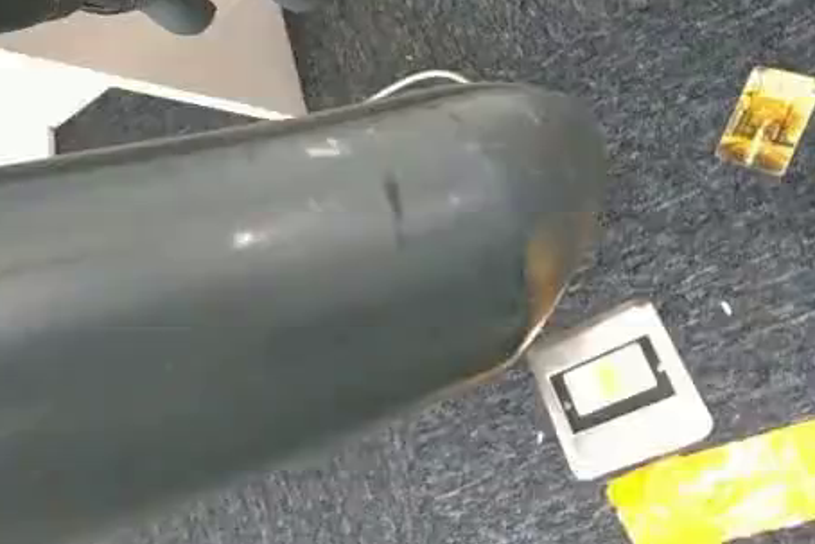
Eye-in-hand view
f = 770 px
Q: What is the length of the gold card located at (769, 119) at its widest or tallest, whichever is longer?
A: 3.3 in.
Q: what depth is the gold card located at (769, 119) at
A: Looks like 24.2 in.
